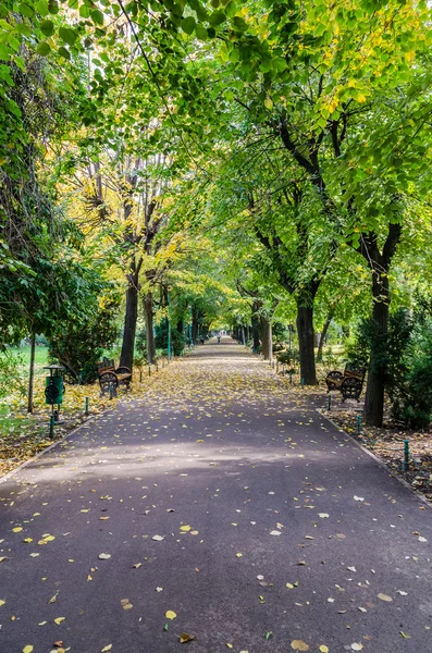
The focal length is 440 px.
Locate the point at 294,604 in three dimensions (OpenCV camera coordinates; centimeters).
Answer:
(66, 234, 371)

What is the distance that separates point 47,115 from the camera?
7.70 metres

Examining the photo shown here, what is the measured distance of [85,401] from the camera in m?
13.1

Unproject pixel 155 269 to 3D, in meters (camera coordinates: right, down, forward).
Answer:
(-3.41, -3.20, 24.66)

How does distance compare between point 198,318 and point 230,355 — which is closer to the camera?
point 230,355

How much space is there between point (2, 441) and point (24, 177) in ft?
17.7

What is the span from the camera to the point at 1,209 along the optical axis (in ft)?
22.0

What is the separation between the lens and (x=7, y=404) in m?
13.4

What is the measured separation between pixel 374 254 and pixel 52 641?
9.80 metres

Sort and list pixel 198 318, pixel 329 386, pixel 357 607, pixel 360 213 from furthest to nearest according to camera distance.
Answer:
pixel 198 318
pixel 329 386
pixel 360 213
pixel 357 607

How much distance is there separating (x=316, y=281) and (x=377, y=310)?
5829 millimetres

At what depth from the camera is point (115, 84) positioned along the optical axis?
645 cm

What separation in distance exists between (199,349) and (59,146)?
44629 millimetres

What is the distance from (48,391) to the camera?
33.7 feet

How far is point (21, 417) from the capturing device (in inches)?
458

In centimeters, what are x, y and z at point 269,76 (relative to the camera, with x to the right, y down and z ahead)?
(58, -271, 478)

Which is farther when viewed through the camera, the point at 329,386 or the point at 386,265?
the point at 329,386

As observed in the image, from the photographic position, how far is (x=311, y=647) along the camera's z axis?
3.22 meters

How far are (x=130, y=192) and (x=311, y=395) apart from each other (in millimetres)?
10919

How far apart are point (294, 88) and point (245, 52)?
1.94 m

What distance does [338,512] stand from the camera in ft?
18.5

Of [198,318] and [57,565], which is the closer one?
[57,565]

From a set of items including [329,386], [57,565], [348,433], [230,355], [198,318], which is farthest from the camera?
[198,318]
